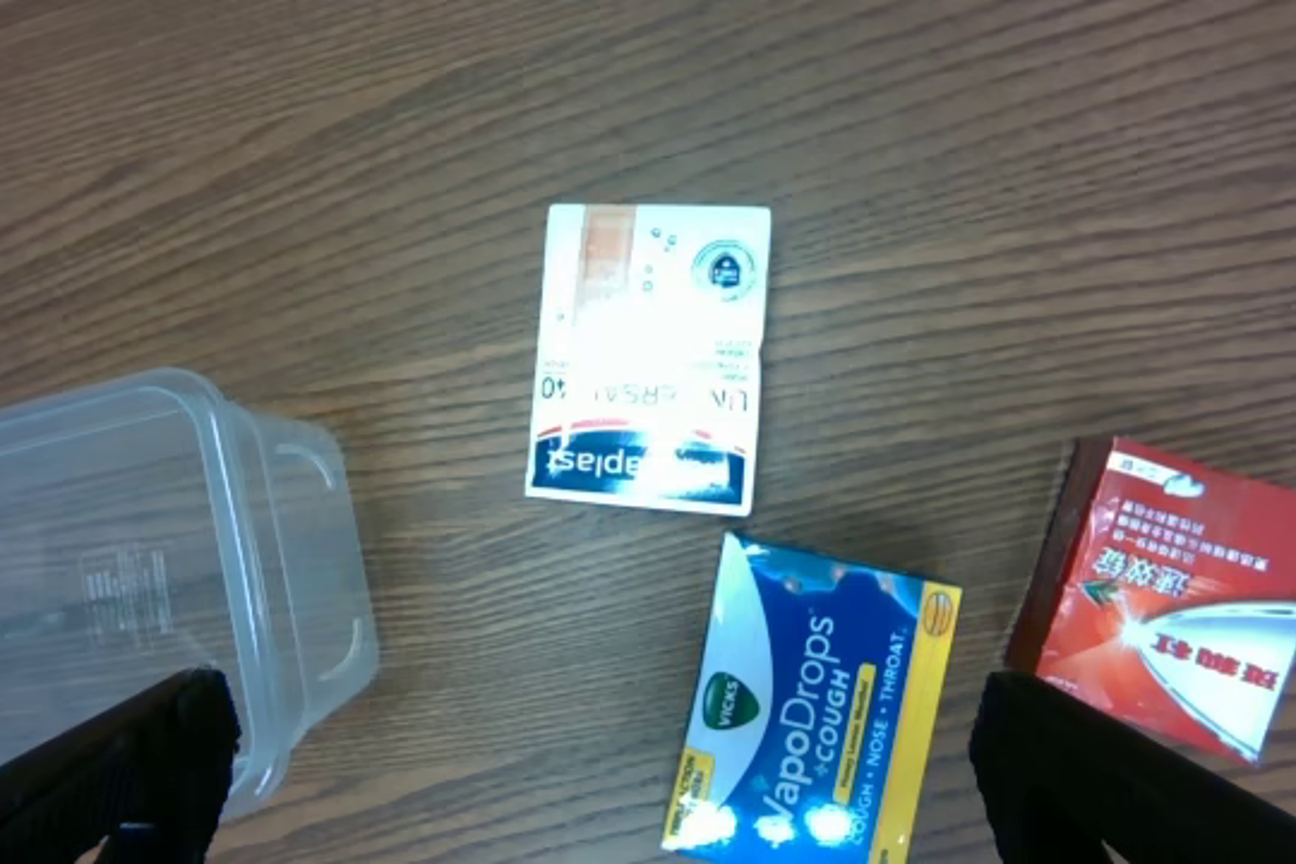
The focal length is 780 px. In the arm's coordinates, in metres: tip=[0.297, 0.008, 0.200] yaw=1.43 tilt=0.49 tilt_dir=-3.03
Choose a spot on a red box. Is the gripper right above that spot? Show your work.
Red box: pixel (1184, 562)
Spot straight below the gripper: (670, 545)
Offset right in the picture ≈ 0.167 m
Offset up in the picture ≈ -0.001 m
Picture right, in the arm's axes = (cos(yaw), sin(yaw)) = (cos(1.43), sin(1.43)) = (0.140, 0.990)
Picture up, in the arm's axes = (-sin(yaw), cos(yaw)) = (-0.990, 0.140)
Move = offset right × picture right + offset up × picture up = 0.167 × (0.140, 0.990) + (-0.001) × (-0.990, 0.140) = (0.024, 0.165) m
Target = tip + move = (0.297, 0.008) + (0.024, 0.165) = (0.321, 0.173) m
Distance to move = √(0.024² + 0.165²) = 0.167 m
Lined up (within 0.02 m)? 0.167 ≥ 0.02, so no
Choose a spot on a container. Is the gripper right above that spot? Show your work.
Container: pixel (97, 541)
Spot straight below the gripper: (670, 545)
Offset right in the picture ≈ -0.254 m
Offset up in the picture ≈ -0.004 m
Picture right, in the arm's axes = (cos(yaw), sin(yaw)) = (cos(1.43), sin(1.43)) = (0.140, 0.990)
Picture up, in the arm's axes = (-sin(yaw), cos(yaw)) = (-0.990, 0.140)
Move = offset right × picture right + offset up × picture up = -0.254 × (0.140, 0.990) + (-0.004) × (-0.990, 0.140) = (-0.032, -0.252) m
Target = tip + move = (0.297, 0.008) + (-0.032, -0.252) = (0.265, -0.244) m
Distance to move = √((-0.032)² + (-0.252)²) = 0.254 m
Lined up (within 0.02 m)? 0.254 ≥ 0.02, so no
